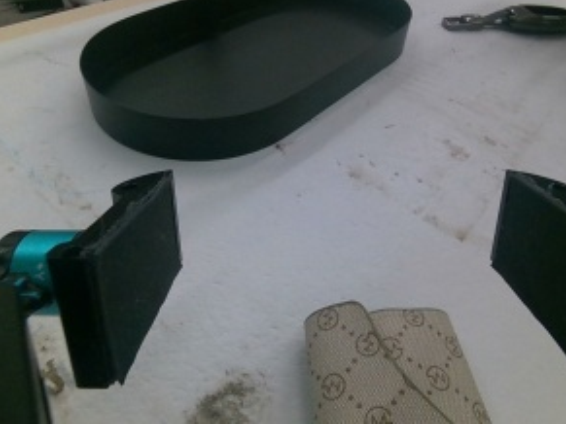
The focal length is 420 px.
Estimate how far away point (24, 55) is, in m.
0.329
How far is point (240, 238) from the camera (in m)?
0.215
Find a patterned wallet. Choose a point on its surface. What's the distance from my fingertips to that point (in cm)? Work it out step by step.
Where the fingertips would meet: at (335, 218), depth ≈ 11.4 cm
Patterned wallet: at (391, 366), depth ≈ 14.1 cm
Forward = object depth - fingertip depth = 14.1 - 11.4 = 2.7 cm
Right of the fingertips ≈ 2.1 cm
Down from the fingertips ≈ 5.2 cm
Total distance = √(forward² + right² + down²) = √(2.7² + 2.1² + 5.2²) = 6.2 cm
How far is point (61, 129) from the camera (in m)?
0.265
